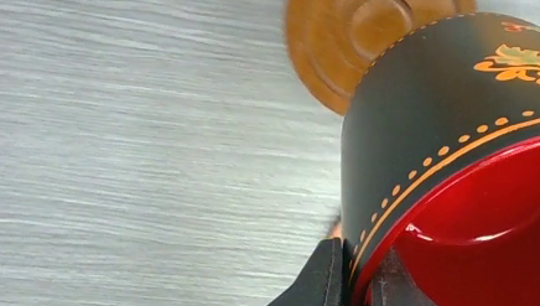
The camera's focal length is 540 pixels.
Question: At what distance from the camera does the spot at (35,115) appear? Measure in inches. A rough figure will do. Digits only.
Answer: 14

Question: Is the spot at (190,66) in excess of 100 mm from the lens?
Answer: Yes

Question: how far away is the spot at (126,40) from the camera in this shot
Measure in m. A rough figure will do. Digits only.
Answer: 0.34

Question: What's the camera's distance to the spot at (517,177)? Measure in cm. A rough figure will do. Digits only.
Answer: 18

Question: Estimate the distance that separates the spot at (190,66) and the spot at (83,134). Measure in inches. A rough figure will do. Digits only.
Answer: 3

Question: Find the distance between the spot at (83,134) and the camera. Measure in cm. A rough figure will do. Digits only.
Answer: 36

